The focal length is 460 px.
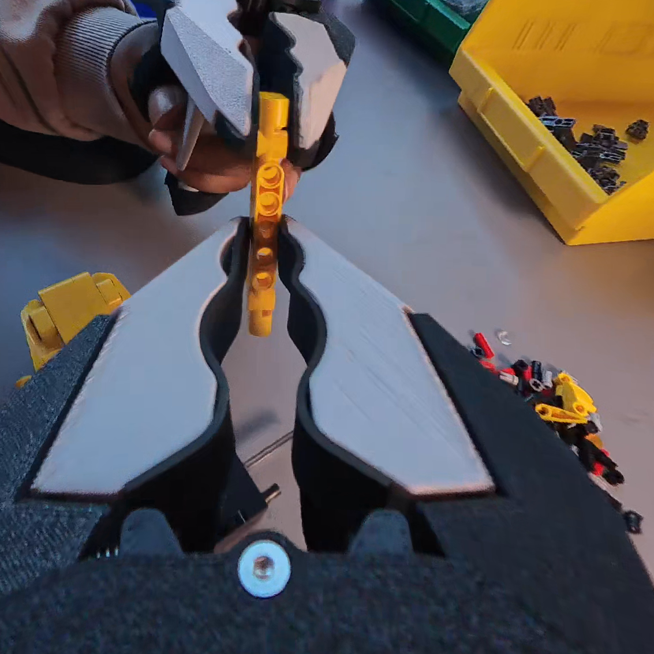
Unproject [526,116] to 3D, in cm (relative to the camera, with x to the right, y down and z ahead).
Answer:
(14.9, -16.2, 35.5)

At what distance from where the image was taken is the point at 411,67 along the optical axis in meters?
0.470

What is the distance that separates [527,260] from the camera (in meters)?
0.347

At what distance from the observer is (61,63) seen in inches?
9.14

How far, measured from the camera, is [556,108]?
43.9cm

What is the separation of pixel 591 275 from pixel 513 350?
0.345 ft

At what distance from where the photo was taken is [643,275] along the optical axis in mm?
367

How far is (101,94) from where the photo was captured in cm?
23.5

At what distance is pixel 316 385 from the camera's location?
8.2 centimetres

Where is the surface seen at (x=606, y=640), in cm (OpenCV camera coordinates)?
(2.9, 3.2, 5.8)

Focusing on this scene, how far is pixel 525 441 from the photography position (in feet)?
0.254

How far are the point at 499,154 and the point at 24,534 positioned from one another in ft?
1.429

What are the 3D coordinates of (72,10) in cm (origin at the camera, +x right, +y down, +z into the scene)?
(-14.7, -18.3, 23.1)

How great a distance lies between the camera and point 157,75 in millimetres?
180
